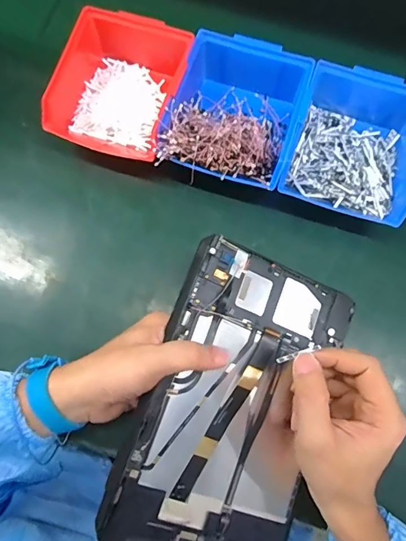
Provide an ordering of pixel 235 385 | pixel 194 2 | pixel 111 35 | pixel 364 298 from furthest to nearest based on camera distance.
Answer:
1. pixel 194 2
2. pixel 111 35
3. pixel 364 298
4. pixel 235 385

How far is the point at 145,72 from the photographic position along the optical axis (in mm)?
476

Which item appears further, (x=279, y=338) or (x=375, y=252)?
(x=375, y=252)

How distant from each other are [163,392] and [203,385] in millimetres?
33

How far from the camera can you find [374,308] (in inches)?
16.32

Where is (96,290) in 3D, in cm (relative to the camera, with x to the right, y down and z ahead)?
(-10.6, 2.0, 41.7)

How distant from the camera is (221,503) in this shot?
0.327 m

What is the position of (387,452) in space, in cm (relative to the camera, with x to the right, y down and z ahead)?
(12.7, 12.5, 28.7)

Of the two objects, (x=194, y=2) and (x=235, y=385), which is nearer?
(x=235, y=385)

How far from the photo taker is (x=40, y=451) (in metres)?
0.346

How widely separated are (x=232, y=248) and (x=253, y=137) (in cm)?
14.8

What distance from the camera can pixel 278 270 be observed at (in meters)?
0.364

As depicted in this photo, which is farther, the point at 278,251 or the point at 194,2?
the point at 194,2

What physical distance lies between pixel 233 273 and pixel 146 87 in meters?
0.256

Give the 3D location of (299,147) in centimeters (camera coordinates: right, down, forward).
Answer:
(10.1, -12.9, 43.8)

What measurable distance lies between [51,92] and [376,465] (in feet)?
1.379

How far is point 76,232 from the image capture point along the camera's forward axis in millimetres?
434

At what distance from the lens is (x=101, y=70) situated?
47.2 cm

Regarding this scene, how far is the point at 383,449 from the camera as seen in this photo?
286mm

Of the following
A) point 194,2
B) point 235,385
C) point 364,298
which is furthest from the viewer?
point 194,2

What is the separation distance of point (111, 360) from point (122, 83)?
0.313 m

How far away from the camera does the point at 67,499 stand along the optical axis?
0.455 m

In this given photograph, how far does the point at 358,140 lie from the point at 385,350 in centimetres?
22.0
